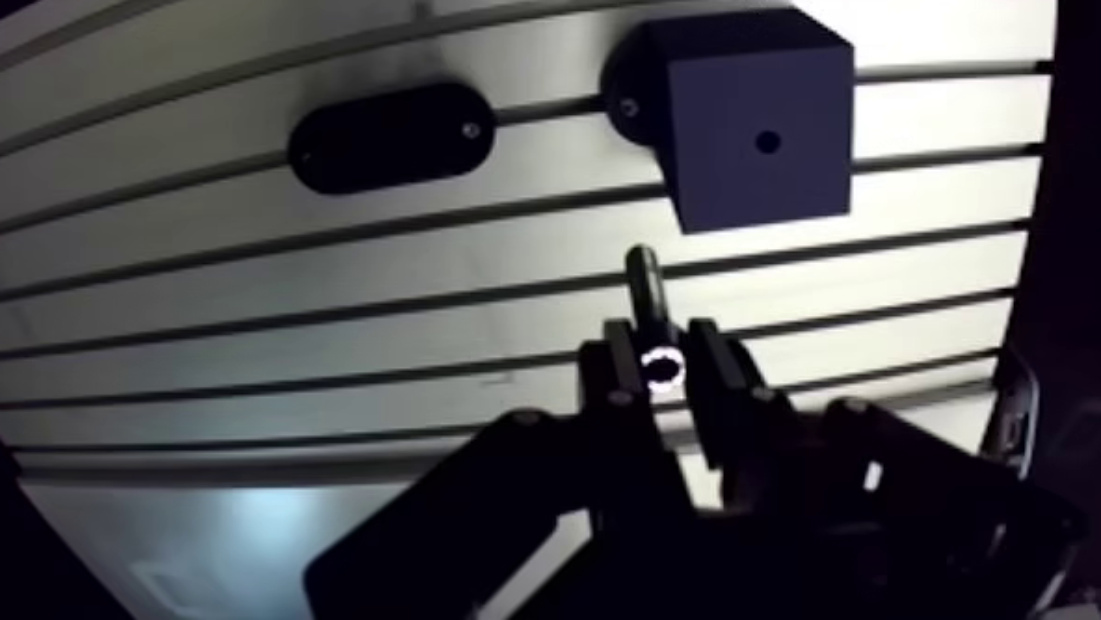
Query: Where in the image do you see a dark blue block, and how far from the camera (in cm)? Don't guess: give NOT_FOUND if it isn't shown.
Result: (x=754, y=107), 25.7 centimetres
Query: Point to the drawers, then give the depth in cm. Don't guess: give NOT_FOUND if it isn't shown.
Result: NOT_FOUND
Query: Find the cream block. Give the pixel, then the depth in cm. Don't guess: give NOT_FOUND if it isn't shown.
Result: NOT_FOUND
